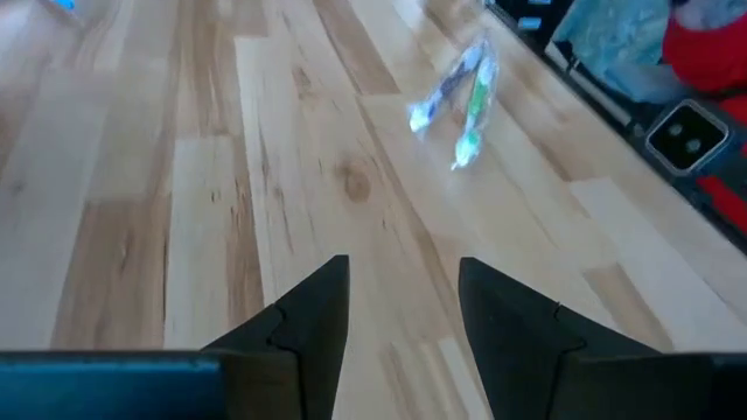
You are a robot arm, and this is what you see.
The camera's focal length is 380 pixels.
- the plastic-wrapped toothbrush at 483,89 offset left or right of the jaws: Right: 0.085 meters.
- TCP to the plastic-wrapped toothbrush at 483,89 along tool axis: 0.256 meters.
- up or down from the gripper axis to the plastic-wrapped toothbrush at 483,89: Up.
